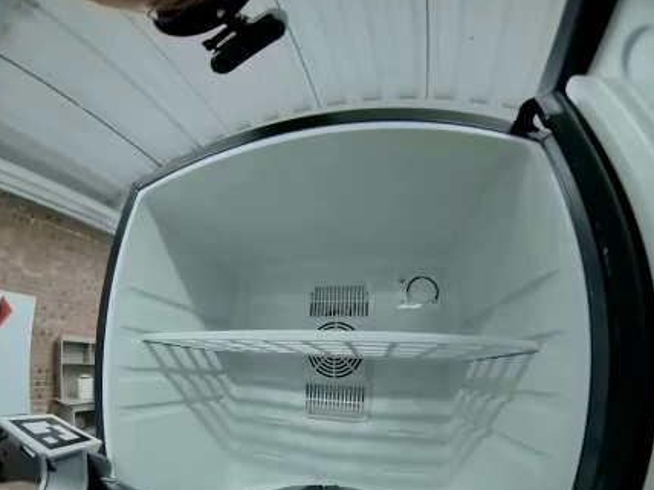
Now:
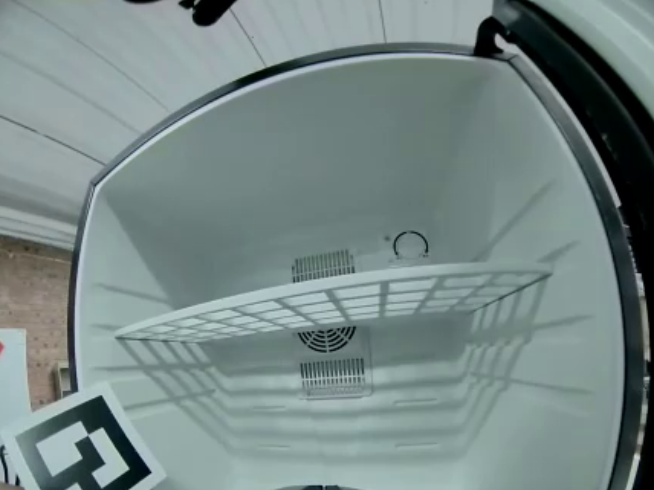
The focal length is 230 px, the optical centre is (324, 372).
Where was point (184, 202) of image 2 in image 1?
[221, 222]
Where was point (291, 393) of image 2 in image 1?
[294, 409]
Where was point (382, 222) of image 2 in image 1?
[398, 264]
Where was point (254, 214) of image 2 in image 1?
[284, 242]
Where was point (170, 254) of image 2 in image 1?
[200, 265]
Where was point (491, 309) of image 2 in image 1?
[485, 363]
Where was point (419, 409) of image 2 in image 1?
[409, 441]
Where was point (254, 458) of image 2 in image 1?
[251, 464]
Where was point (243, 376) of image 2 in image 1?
[252, 387]
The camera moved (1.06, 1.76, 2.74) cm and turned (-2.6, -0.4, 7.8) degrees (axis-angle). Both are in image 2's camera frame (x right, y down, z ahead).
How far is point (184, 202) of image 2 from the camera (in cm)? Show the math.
Match in image 1: (221, 222)
Lens distortion: too large to triangulate
Depth by eye ≈ 18.9 cm
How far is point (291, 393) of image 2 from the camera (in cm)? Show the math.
Match in image 1: (294, 409)
Lens distortion: small
With the camera's turn undone = (294, 409) rotated by (2.6, 0.4, -7.8) degrees = (300, 402)
Parallax in x = 300 − 291 = 9 px, too small to triangulate
Depth by eye ≈ 32.2 cm
